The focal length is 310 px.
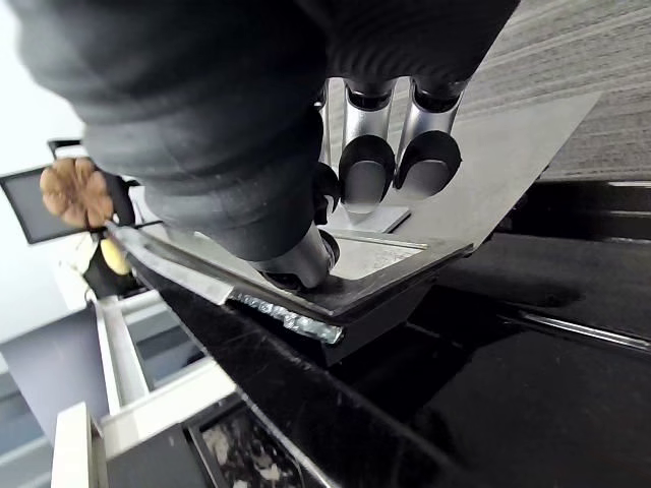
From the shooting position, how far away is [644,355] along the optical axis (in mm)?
126

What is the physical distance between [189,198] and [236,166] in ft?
0.05

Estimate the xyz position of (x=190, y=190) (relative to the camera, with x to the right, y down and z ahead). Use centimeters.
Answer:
(-2.7, -1.4, 6.7)

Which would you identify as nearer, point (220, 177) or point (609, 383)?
point (220, 177)

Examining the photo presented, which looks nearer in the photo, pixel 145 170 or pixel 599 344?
pixel 145 170

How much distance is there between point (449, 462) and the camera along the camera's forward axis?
0.08 metres

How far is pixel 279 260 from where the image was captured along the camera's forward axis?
0.292ft

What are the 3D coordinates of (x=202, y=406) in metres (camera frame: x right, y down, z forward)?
(-0.176, 0.234, 0.477)

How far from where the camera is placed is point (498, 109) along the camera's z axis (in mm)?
562

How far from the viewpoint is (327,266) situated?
10.5cm

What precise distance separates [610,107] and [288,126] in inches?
23.97

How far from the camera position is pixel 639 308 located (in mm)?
149

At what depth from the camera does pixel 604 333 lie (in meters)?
0.14

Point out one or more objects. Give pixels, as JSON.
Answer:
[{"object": "dishwasher door", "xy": [510, 133]}]

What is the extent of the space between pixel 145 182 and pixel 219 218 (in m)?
0.02

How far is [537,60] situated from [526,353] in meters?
0.56

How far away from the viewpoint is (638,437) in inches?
4.20

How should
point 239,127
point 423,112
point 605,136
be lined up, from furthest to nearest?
point 605,136
point 423,112
point 239,127
